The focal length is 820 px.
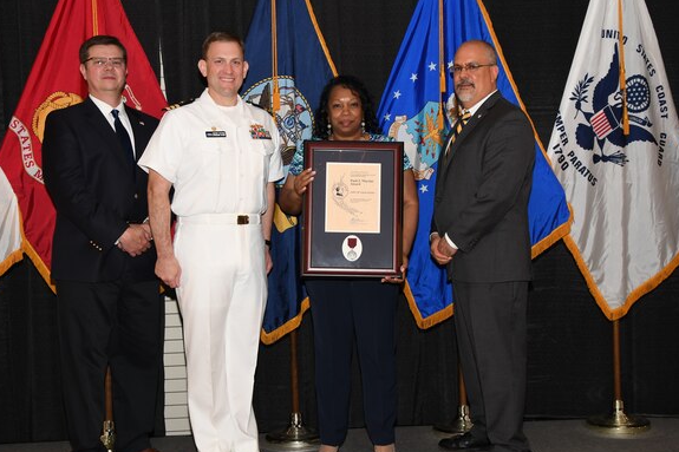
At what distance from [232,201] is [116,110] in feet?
2.53

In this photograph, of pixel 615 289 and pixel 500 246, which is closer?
pixel 500 246

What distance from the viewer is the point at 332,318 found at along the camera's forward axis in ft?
12.5

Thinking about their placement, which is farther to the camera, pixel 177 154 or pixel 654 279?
pixel 654 279

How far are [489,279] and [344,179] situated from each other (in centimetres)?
78

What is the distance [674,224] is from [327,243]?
2.02 metres

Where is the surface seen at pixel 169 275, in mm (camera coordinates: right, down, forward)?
(-719, 210, 3503)

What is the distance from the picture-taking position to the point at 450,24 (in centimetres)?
443

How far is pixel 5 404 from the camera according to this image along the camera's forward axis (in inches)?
181

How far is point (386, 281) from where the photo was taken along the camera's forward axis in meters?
3.74

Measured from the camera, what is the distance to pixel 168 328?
4763mm

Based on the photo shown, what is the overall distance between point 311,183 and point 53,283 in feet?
4.83

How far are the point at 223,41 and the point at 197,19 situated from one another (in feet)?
3.95

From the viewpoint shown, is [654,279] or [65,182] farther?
[654,279]

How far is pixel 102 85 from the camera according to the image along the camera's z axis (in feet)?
12.4

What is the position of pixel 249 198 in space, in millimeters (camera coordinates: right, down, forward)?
(-387, -117, 3566)

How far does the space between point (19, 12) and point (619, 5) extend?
10.7 ft

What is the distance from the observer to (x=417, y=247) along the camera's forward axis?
14.5 feet

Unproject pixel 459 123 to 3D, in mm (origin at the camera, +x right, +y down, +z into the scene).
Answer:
(560, -477, 3821)

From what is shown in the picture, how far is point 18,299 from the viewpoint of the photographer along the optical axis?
460cm

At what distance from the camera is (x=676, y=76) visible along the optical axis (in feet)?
15.8
